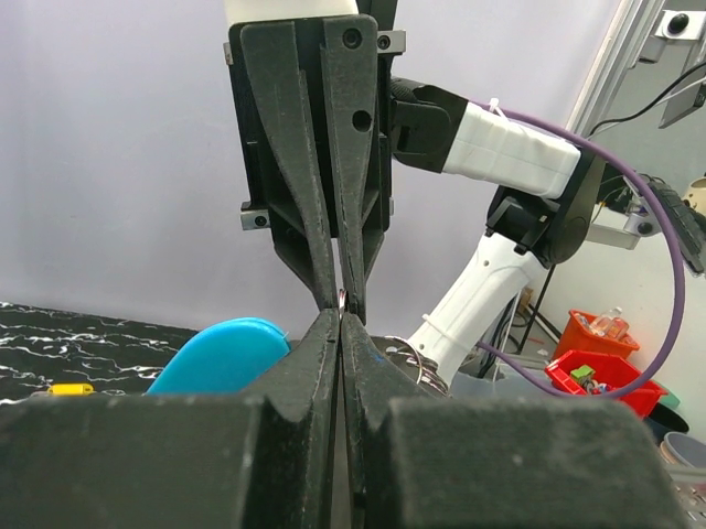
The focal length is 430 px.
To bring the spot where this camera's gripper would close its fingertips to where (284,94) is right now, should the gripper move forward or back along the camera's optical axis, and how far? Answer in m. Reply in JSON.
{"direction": "forward", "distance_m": 0.022}

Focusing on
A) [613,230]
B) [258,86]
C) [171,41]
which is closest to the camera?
[258,86]

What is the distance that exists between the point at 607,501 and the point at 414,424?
0.014 m

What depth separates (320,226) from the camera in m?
0.161

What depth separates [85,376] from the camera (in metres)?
0.571

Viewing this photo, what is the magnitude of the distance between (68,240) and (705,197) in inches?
107.11

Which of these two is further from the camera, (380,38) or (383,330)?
(383,330)

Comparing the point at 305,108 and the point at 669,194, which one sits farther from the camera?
the point at 669,194

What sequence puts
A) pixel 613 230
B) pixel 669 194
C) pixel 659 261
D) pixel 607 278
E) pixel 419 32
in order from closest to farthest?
pixel 419 32 < pixel 669 194 < pixel 613 230 < pixel 659 261 < pixel 607 278

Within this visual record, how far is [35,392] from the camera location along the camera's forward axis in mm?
525

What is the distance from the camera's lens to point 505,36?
632 mm

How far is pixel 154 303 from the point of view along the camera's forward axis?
729 mm

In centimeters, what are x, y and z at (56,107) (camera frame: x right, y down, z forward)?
(-40.0, -22.3, 59.3)

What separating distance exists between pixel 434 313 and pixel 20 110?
0.623 metres

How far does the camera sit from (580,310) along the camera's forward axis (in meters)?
2.818

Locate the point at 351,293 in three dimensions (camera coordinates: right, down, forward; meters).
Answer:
(0.002, 0.009, 0.154)

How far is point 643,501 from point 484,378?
0.871 meters

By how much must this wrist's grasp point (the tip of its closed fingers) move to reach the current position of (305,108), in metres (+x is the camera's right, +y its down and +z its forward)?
(-0.014, -0.082, 0.023)

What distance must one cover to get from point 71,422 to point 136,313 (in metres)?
0.772

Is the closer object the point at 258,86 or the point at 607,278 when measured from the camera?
the point at 258,86

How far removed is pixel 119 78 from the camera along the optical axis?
585 millimetres

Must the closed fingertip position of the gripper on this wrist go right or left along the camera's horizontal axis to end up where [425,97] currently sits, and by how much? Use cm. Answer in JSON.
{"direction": "right", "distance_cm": 5.7}

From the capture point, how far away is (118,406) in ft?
0.109

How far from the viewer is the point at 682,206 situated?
2.221 feet

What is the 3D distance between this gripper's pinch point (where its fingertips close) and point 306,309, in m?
0.627

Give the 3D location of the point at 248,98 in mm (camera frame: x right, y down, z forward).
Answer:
(-42, -74, 189)

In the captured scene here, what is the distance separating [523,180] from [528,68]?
13.87 inches
